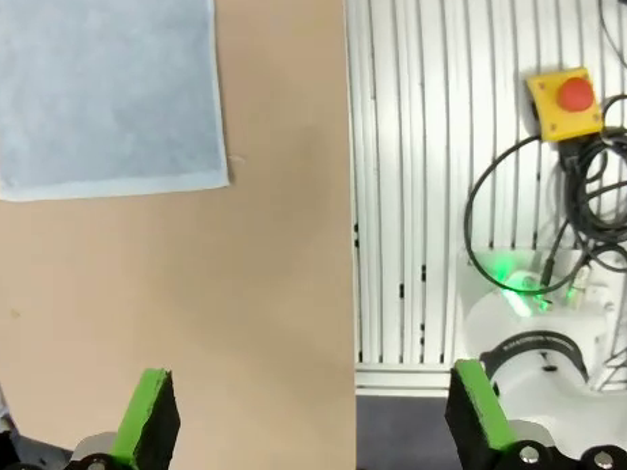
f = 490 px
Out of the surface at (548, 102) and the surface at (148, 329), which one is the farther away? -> The surface at (148, 329), I'd say.
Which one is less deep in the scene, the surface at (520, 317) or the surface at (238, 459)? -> The surface at (520, 317) is nearer the lens.
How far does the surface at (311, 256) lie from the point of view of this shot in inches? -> Roughly 20.6 inches.
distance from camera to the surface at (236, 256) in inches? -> Its depth is about 21.2 inches.
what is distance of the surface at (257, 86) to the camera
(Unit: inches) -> About 18.9 inches from the camera.
